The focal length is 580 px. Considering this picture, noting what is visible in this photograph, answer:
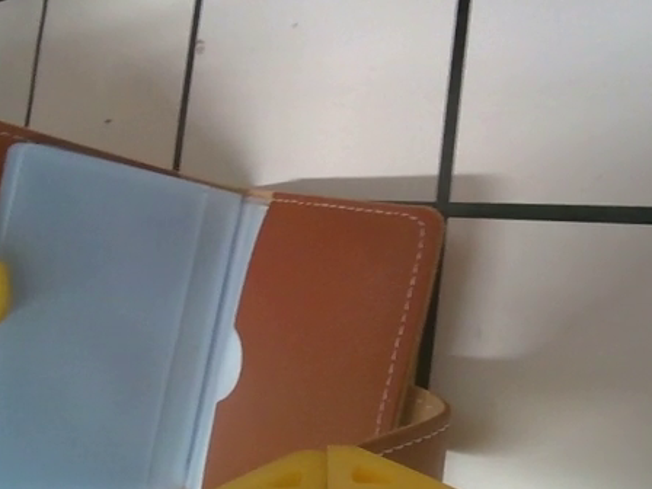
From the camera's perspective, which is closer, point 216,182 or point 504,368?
point 504,368

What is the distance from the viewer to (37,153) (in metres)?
0.14

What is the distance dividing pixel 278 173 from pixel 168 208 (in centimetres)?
3.8

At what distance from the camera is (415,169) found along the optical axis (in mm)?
156

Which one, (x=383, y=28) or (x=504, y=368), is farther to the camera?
(x=383, y=28)

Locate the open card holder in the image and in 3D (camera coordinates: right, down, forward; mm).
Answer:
[331, 322], at (1, 20, 149)

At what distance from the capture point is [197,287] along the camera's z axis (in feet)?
0.54

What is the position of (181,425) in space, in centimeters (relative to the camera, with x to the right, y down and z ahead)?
(-4.3, 5.3, 16.6)

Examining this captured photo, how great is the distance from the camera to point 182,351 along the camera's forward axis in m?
0.16

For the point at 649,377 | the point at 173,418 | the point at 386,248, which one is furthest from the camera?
the point at 173,418

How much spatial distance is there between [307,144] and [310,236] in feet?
0.11

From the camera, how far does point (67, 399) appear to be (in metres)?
0.15

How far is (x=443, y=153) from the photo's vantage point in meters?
0.15

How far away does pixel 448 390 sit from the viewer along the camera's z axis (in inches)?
5.62

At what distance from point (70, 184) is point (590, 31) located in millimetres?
131

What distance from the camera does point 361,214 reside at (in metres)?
0.15

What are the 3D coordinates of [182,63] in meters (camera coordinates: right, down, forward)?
(-0.052, -0.065, 0.209)
